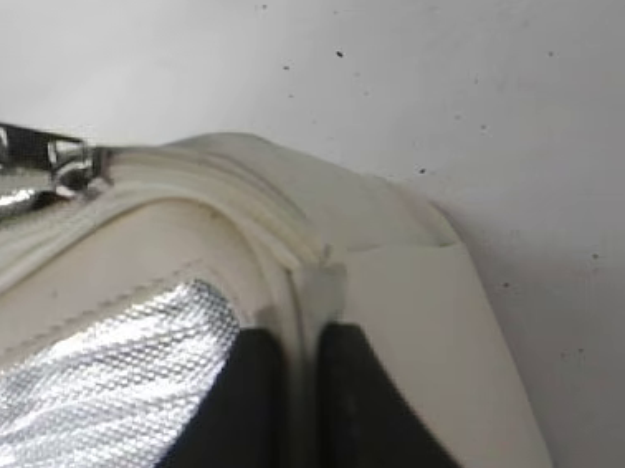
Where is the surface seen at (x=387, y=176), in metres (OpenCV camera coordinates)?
(0.023, -0.018, 0.252)

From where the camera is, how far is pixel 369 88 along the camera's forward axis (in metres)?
0.255

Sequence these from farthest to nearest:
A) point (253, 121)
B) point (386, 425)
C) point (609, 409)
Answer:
point (253, 121) → point (609, 409) → point (386, 425)

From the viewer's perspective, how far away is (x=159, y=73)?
28.3cm

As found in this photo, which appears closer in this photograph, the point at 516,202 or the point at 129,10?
the point at 516,202

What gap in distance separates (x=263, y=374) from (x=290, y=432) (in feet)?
0.034

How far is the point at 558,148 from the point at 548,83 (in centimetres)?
1.9

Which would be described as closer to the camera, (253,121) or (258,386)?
(258,386)

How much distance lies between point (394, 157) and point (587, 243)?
2.46 inches

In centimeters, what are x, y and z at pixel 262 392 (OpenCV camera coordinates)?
(-0.6, 1.9, 9.7)

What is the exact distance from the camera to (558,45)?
234mm

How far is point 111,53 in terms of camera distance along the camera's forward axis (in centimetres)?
29.0

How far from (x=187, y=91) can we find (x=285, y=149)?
0.043 m

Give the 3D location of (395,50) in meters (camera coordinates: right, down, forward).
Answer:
(0.026, -0.057, 0.252)

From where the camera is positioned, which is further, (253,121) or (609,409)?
(253,121)

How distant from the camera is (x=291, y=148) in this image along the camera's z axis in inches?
10.39

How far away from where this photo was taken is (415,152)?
249 millimetres

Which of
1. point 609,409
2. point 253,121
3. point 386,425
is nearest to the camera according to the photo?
point 386,425

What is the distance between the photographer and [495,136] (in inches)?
9.46

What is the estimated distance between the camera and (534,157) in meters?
0.236

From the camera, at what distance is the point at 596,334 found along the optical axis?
230 millimetres

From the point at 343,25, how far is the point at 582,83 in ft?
0.249

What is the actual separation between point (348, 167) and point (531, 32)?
6.8 centimetres
